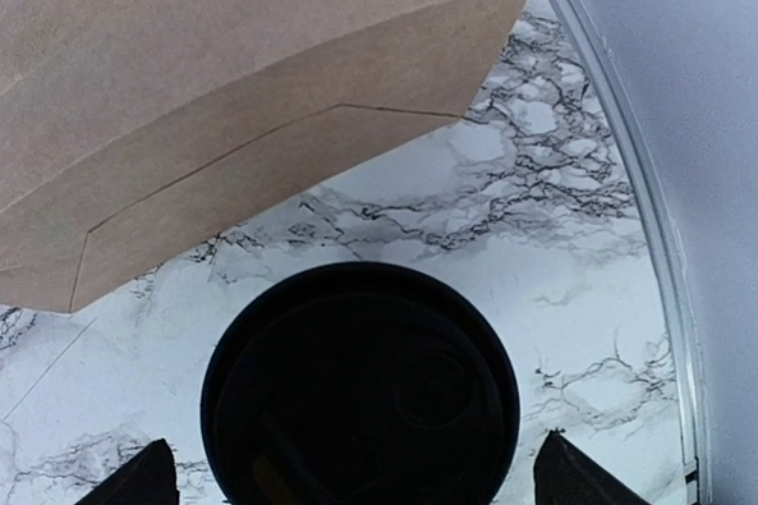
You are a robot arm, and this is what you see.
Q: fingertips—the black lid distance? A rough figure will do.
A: 25 mm
